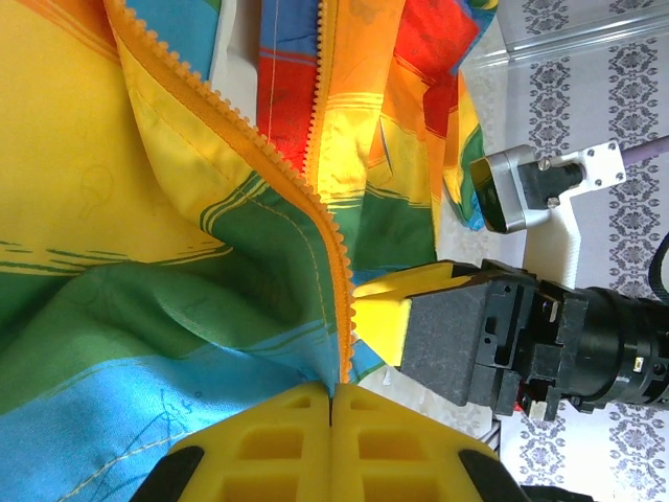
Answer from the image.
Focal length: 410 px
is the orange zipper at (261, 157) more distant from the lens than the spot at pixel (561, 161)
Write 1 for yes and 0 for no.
0
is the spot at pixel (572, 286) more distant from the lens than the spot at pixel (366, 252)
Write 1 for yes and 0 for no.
0
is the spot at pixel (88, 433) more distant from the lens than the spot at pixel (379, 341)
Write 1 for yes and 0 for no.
0
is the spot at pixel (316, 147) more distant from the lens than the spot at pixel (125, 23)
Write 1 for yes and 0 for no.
1
